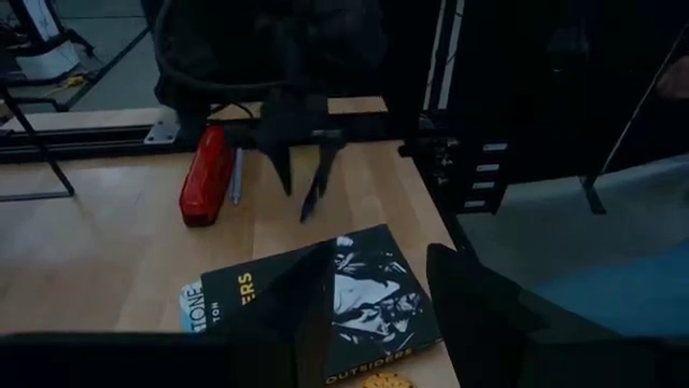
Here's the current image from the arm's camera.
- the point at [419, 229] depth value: 44.5 centimetres
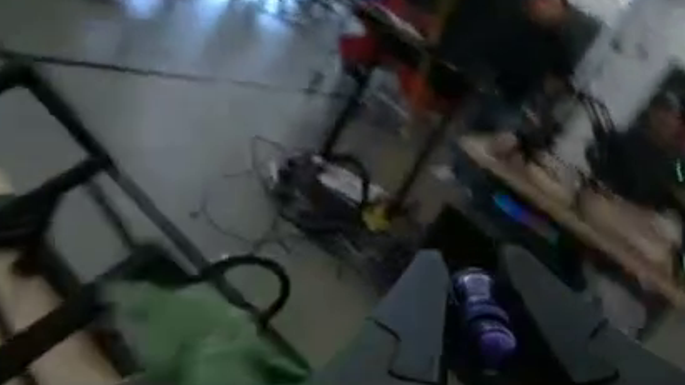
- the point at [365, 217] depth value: 239.0 centimetres
